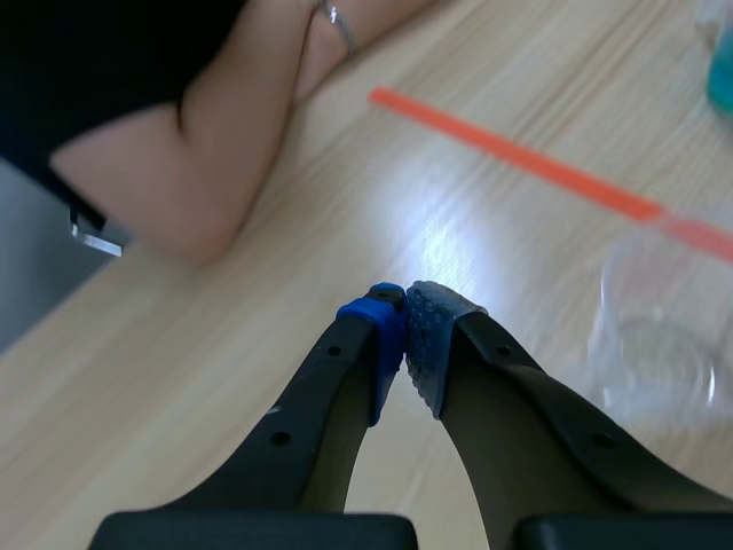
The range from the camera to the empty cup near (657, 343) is two hundred sixty-seven millimetres.
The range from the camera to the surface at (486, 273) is three hundred thirteen millimetres.
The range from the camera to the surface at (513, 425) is sixty-seven millimetres.
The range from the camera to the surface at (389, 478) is two hundred sixty-two millimetres.
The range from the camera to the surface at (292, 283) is three hundred forty-two millimetres.
